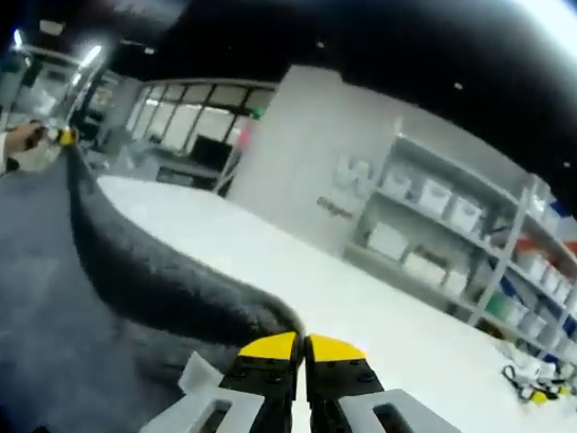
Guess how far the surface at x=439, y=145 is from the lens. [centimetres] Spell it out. Two hundred fourteen centimetres
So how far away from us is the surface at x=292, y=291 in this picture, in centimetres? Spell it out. Forty-three centimetres
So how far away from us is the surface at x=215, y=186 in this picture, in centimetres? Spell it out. Two hundred eighty centimetres
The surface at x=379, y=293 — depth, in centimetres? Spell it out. Sixty-four centimetres
